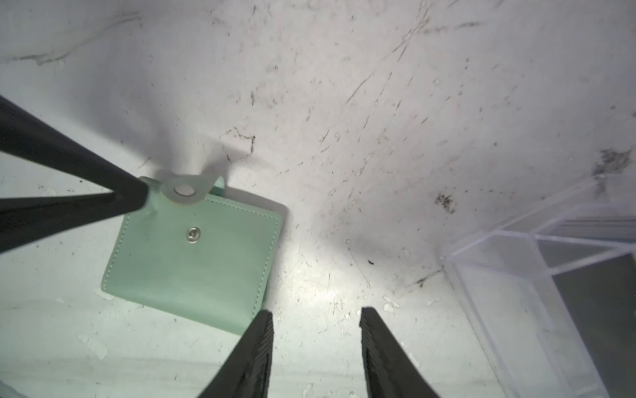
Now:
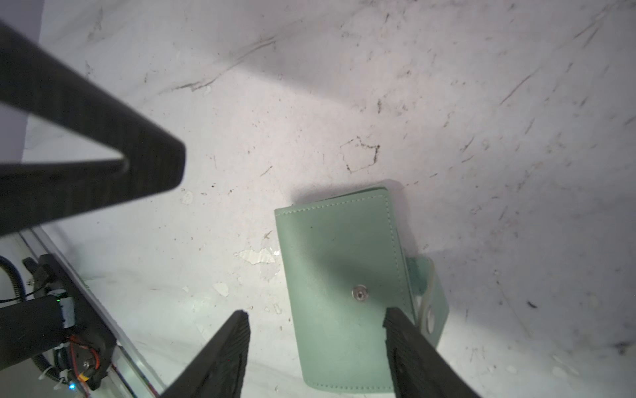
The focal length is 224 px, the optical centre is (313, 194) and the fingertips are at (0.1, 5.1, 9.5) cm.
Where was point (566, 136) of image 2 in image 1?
[388, 130]
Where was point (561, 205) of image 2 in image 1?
[386, 184]
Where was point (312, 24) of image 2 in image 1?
[181, 4]
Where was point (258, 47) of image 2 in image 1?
[121, 21]
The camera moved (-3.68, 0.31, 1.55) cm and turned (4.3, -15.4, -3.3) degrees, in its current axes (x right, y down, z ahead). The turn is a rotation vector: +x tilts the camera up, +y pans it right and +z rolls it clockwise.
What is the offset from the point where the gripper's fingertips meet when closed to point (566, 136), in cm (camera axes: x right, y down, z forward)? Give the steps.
Same point in image 1: (388, 130)
Lens distortion: small
Without the rotation = (388, 130) rotated by (-4.3, 15.4, 3.3) degrees = (465, 147)
Parallax in x = 465 - 566 = -101 px
Pixels from centre = 465 - 313 = 152 px
Depth = (focal length * move right - pixels from centre * move ahead) / parallax = (224 * (-3.68) - 152 * 1.55) / (-101) = (-824.32 - 235.6) / (-101) = -1059.92 / (-101) = 10.5 cm
Right of the camera = (x - centre x) * depth / focal length = (566 - 313) * 10.5 / 224 = 11.9 cm
Down from the camera = (y - centre y) * depth / focal length = (136 - 194) * 10.5 / 224 = -2.7 cm
From the fingertips = (right, down, depth) - fingertips = (11.9, -2.7, 10.5) - (0.1, 5.1, 9.5) = (11.8, -7.8, 1.0) cm
Between the fingers? no
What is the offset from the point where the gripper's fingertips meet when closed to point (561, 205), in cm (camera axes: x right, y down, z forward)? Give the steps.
Same point in image 1: (386, 184)
Lens distortion: small
Without the rotation = (386, 184) rotated by (-4.3, 15.4, 3.3) degrees = (461, 207)
Parallax in x = 461 - 561 = -100 px
Pixels from centre = 461 - 313 = 148 px
Depth = (focal length * move right - pixels from centre * move ahead) / parallax = (224 * (-3.68) - 148 * 1.55) / (-100) = (-824.32 - 229.4) / (-100) = -1053.72 / (-100) = 10.5 cm
Right of the camera = (x - centre x) * depth / focal length = (561 - 313) * 10.5 / 224 = 11.6 cm
Down from the camera = (y - centre y) * depth / focal length = (205 - 194) * 10.5 / 224 = 0.5 cm
From the fingertips = (right, down, depth) - fingertips = (11.6, 0.5, 10.5) - (0.1, 5.1, 9.5) = (11.5, -4.6, 1.0) cm
Between the fingers? no
